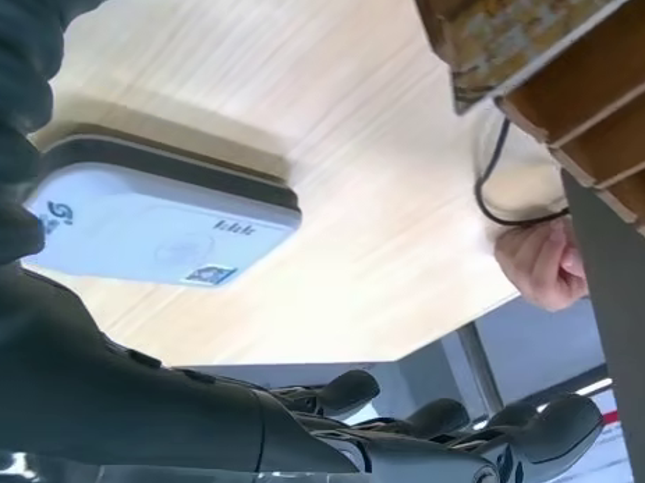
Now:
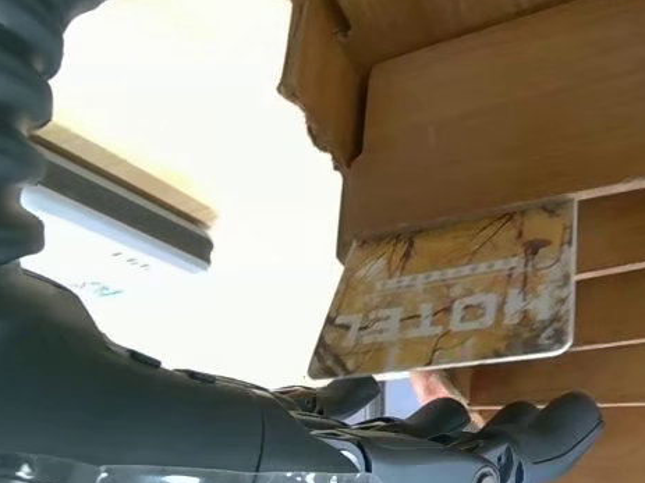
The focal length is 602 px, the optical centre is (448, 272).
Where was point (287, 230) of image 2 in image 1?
[356, 154]
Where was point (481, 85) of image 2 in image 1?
out of view
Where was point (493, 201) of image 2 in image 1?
out of view
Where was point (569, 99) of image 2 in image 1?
out of view
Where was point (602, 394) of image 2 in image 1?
out of view
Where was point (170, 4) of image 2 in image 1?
out of view
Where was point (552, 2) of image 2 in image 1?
out of view
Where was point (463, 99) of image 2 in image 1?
out of view
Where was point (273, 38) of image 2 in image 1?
out of view
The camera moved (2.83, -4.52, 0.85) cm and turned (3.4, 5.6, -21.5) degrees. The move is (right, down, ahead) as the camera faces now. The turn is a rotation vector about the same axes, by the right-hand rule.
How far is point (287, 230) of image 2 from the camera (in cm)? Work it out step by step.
In image 1: (356, 154)
Lens distortion: small
With the camera's turn undone = (356, 154) rotated by (-3.4, -5.6, 21.5) degrees = (341, 152)
Disparity in y = 152 − 230 = -78 px
Pixels from centre = 152 − 272 = -120 px
Depth = (focal length × move down − pixels from centre × move ahead) / disparity = (602 × (-4.52) − (-120) × 0.85) / (-78) = (-2721.04 − (-102)) / (-78) = -2619.04 / (-78) = 33.6 cm
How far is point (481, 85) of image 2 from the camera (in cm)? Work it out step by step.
In image 1: out of view, so can't triangulate
Depth by eye ≈ 14.4 cm
